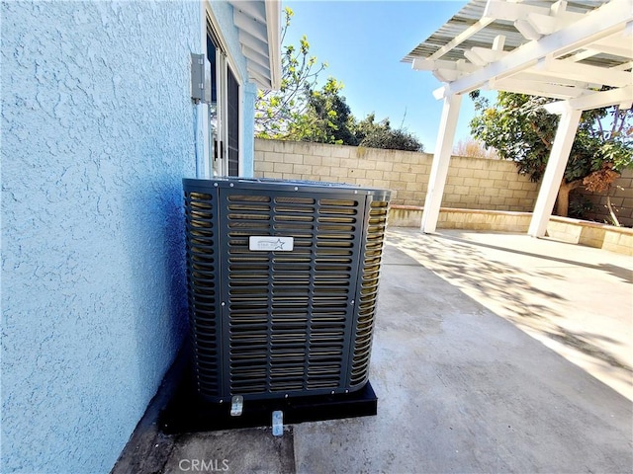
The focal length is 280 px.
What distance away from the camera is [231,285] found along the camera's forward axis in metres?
1.10

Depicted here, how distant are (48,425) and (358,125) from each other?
1200 cm

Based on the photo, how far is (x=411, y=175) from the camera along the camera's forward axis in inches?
292

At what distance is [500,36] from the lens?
14.2 feet

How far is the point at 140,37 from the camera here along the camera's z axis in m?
1.04

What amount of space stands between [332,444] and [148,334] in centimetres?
93

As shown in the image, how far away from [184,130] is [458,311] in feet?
8.70

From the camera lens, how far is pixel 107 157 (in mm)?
882

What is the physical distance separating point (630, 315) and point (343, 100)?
10.2 m

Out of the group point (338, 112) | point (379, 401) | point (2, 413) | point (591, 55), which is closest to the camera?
point (2, 413)

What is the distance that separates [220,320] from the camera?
1135mm

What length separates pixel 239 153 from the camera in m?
3.91

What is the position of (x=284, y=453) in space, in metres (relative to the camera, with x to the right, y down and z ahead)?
(-0.13, 0.89, 1.15)

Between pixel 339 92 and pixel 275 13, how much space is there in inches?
352

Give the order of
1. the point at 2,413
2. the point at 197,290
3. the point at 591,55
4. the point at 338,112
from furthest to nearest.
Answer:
the point at 338,112 > the point at 591,55 > the point at 197,290 > the point at 2,413

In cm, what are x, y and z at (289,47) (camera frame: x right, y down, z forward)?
(-72, -501, 743)

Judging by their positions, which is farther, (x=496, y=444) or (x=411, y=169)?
(x=411, y=169)

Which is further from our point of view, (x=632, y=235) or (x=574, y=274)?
(x=632, y=235)

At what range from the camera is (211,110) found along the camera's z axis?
2.43 meters

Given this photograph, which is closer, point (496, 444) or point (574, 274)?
point (496, 444)

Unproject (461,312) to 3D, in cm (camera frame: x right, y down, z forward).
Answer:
(135, 70, 261)

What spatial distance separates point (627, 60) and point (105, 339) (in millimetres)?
7714

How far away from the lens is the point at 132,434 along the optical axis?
1.13m
